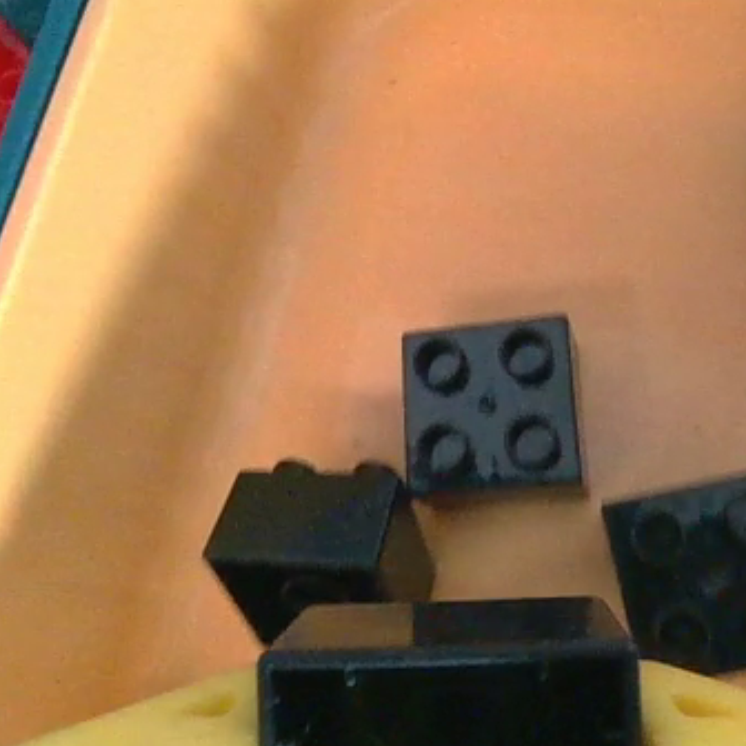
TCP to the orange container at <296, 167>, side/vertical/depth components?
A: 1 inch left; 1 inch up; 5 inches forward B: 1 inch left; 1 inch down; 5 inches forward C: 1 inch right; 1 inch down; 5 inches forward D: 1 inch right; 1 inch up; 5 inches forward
A: 1 inch left; 1 inch up; 5 inches forward
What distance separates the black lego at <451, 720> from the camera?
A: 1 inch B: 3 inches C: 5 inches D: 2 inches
B: 3 inches
